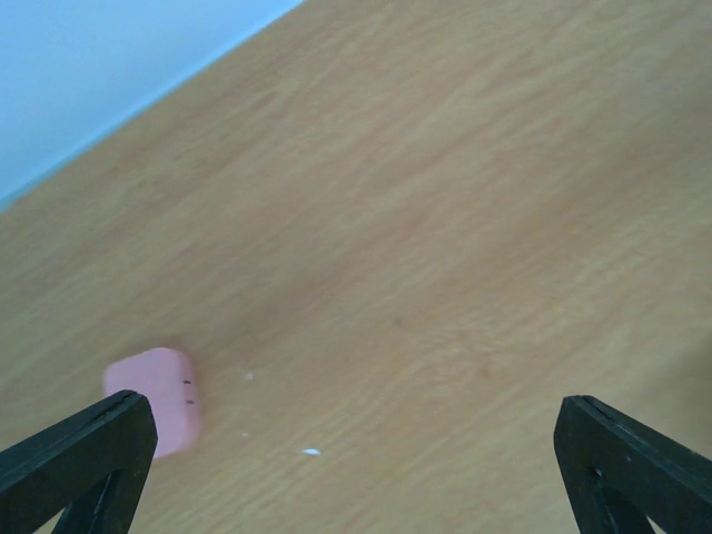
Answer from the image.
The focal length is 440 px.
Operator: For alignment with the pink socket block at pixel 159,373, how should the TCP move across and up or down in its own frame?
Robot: You'd move 12.4 cm to the left and 10.8 cm down.
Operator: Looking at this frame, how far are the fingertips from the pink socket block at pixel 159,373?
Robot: My estimate: 21.6 cm.
